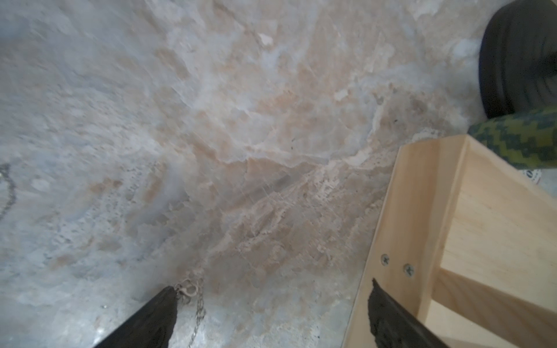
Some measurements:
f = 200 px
| distance, fingertips to the clasp at (189, 287) (mm) | 44 |
